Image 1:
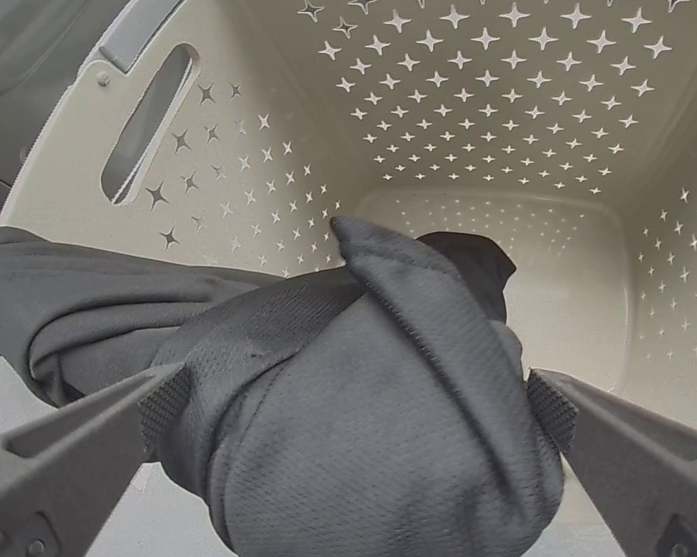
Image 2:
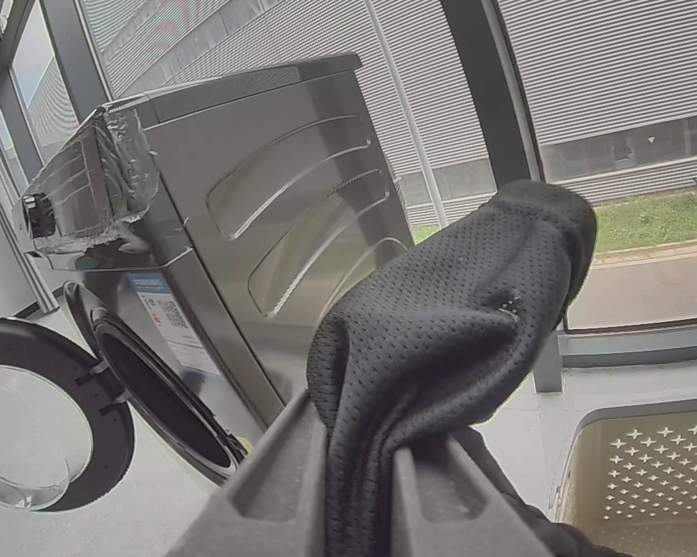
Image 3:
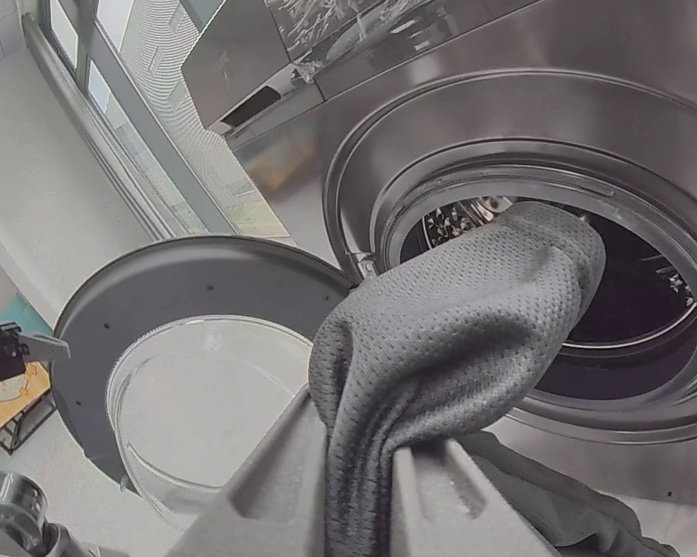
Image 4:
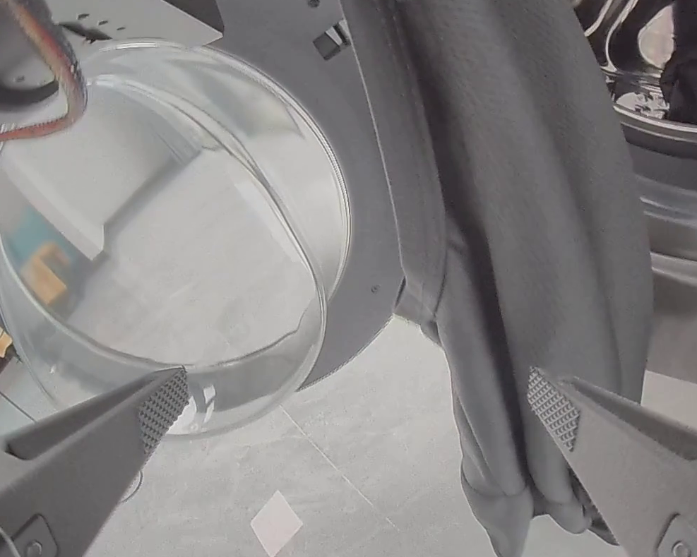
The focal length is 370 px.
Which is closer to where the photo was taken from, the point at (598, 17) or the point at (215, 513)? the point at (598, 17)
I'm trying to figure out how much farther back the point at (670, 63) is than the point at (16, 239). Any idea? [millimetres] 54 millimeters
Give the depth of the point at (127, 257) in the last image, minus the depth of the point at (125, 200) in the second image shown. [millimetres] 38 millimeters
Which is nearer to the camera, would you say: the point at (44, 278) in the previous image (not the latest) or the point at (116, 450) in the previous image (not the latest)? the point at (116, 450) in the previous image (not the latest)
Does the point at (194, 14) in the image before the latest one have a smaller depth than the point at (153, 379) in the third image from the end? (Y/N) N
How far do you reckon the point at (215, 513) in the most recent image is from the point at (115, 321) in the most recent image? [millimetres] 546 millimeters
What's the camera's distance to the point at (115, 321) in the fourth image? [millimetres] 312 millimeters
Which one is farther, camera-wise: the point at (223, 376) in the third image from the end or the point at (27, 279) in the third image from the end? the point at (27, 279) in the third image from the end
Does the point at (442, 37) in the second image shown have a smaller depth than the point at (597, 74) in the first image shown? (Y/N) N
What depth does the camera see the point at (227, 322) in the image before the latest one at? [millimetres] 407 millimeters
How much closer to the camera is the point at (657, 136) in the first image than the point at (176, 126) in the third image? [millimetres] 1915 millimeters
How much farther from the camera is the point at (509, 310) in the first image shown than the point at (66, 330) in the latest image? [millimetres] 86 millimeters
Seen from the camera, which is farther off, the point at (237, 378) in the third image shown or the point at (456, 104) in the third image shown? the point at (237, 378) in the third image shown
